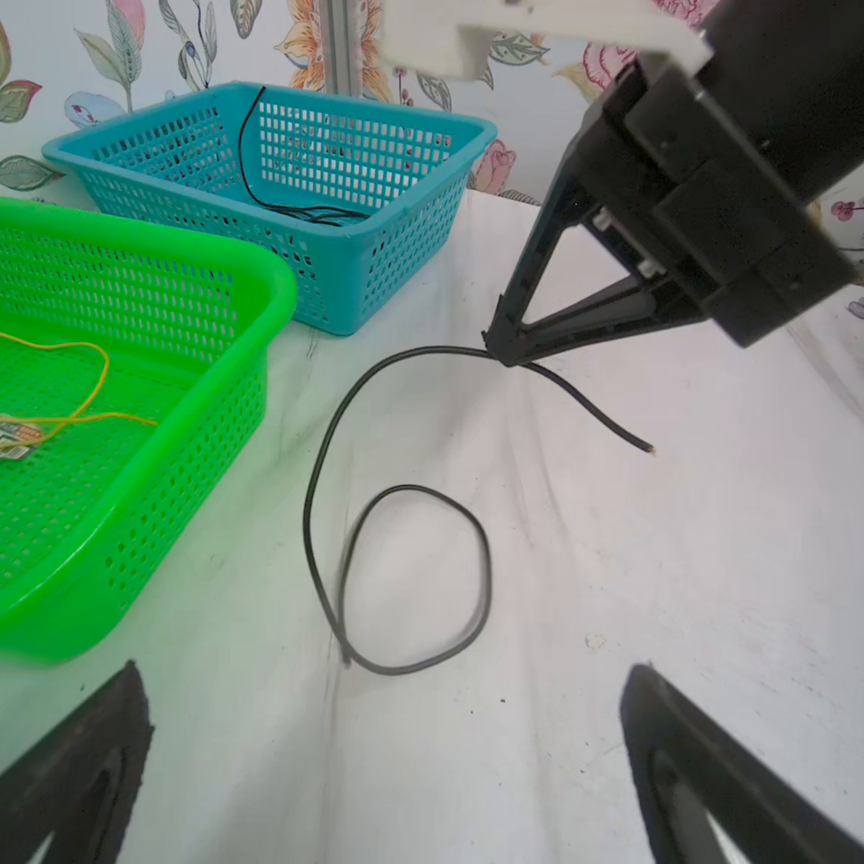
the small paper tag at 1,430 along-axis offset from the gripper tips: 23.0 centimeters.
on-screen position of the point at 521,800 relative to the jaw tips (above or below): Below.
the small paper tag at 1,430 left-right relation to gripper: Left.
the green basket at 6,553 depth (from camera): 27.0 centimeters.
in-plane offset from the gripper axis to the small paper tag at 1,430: Left: 26.3 centimeters; down: 6.6 centimeters.
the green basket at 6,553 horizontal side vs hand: Left.
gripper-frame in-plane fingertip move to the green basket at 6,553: Left: 21.2 centimeters; down: 9.6 centimeters.
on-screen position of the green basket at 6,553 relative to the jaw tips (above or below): Above.
